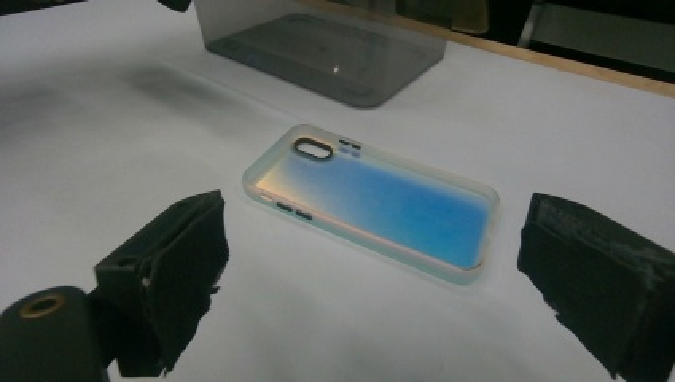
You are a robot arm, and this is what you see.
I'd like the distance from the camera to the point at (276, 366).
That's 14.4cm.
I'd like the distance from the camera to the point at (268, 107).
That's 29.4cm.
I'd like the distance from the camera to the point at (45, 19).
That's 43.5cm.
I'd like the distance from the camera to the point at (163, 231).
That's 6.9cm.
I'd like the distance from the camera to the point at (417, 93).
That's 31.9cm.
I'd like the distance from the camera to the point at (86, 105).
That's 28.9cm.
Give me the depth of the point at (651, 137).
27.4cm from the camera.
how far is the point at (651, 137) from the point at (45, 19) in real life
Best guess: 66.4cm.
